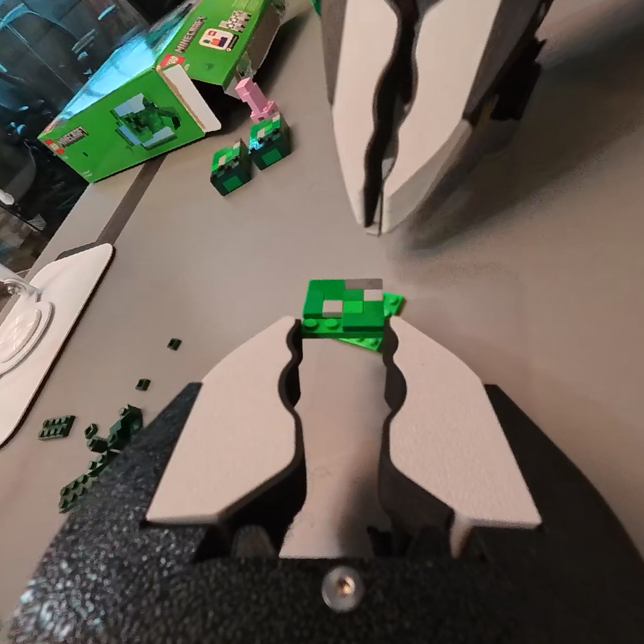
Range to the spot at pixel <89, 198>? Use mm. 544 mm.
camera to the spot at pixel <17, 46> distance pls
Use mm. 2842 mm.
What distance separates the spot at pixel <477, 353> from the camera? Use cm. 14.6 cm.
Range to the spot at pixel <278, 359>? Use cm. 10.3 cm.
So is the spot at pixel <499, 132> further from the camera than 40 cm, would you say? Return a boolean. False
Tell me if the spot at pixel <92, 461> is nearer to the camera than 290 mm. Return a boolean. True
